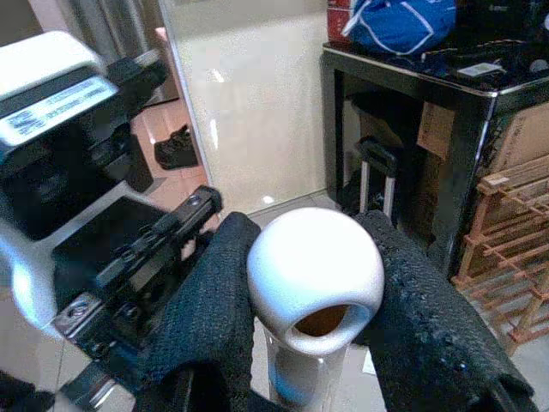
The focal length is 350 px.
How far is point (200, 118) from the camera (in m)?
1.323
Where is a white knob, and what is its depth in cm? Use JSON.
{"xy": [316, 276], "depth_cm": 6.6}
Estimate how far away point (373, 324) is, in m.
0.076
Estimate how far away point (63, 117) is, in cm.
10.5
